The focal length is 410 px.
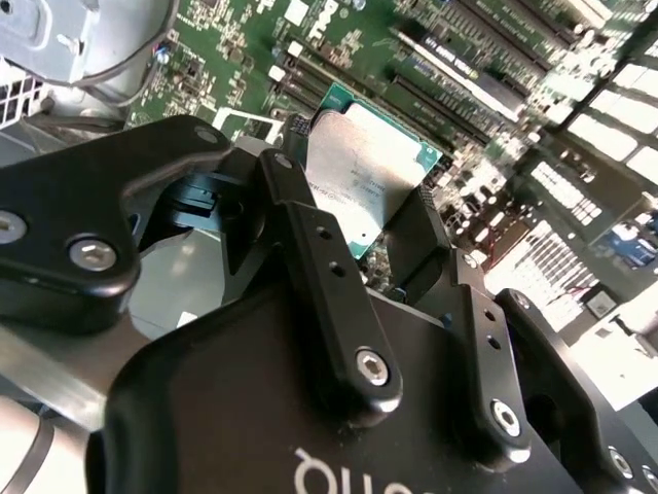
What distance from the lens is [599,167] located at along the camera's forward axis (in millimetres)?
261

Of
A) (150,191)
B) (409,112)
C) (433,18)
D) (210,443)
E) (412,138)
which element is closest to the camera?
(210,443)

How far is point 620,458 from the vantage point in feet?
0.275

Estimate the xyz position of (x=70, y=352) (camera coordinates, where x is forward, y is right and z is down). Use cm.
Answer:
(6.2, -3.9, 1.6)

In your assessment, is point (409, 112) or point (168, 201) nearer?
point (168, 201)

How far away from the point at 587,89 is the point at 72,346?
35.5 cm

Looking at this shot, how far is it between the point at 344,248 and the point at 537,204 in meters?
0.287

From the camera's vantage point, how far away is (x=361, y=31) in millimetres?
278

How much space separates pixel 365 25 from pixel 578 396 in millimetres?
261

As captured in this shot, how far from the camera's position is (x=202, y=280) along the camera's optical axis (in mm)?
312

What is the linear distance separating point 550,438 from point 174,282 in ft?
0.850

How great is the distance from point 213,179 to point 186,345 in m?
0.052

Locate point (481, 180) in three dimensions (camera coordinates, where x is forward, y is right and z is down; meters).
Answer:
(0.337, 0.129, -0.054)

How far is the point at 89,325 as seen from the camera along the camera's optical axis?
0.063 meters

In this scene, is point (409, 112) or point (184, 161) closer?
point (184, 161)

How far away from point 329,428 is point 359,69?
0.277 metres

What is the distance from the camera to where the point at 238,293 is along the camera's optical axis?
0.342 feet

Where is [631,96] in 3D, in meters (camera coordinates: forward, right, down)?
(0.268, 0.203, -0.099)

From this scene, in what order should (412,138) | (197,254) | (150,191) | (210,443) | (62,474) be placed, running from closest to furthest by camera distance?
(210,443) < (150,191) < (412,138) < (197,254) < (62,474)

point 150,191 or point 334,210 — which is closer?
point 150,191

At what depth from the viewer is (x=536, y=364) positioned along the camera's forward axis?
10.8cm

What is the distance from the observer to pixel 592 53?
284 millimetres

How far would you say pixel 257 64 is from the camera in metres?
0.289
